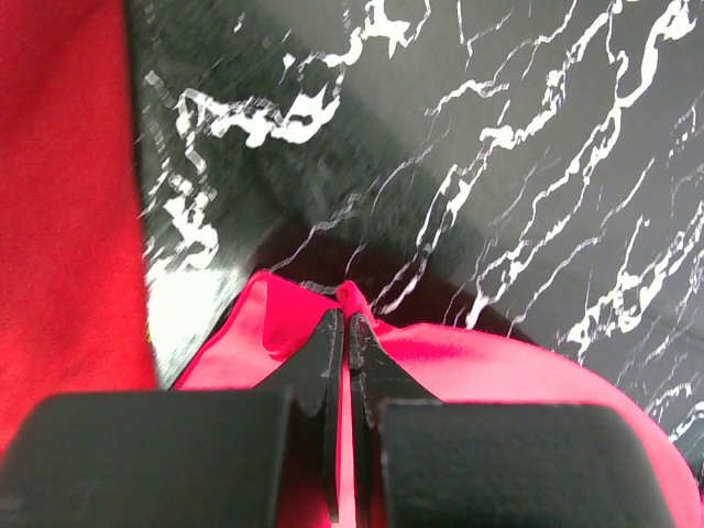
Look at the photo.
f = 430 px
From the lens, the spot at pixel (31, 347) is about 0.15 m away.
Seen from the camera, the spot at pixel (263, 51) lies at a depth of 0.17 m.
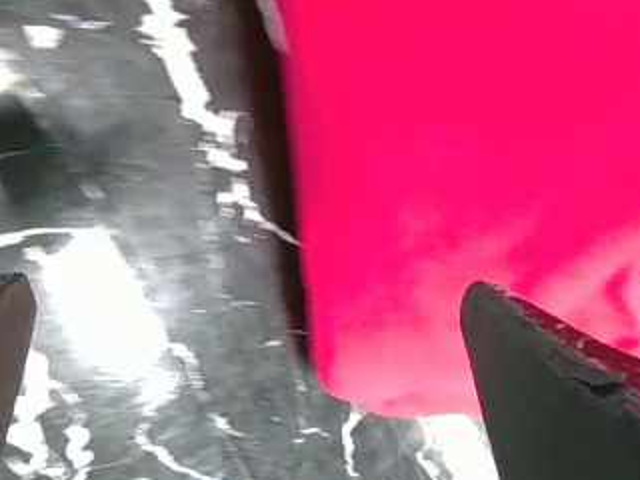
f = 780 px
From the lens, the spot at pixel (549, 83) is about 0.20 m away.
Seen from the camera, the spot at pixel (179, 273) lies at a depth of 0.25 m.
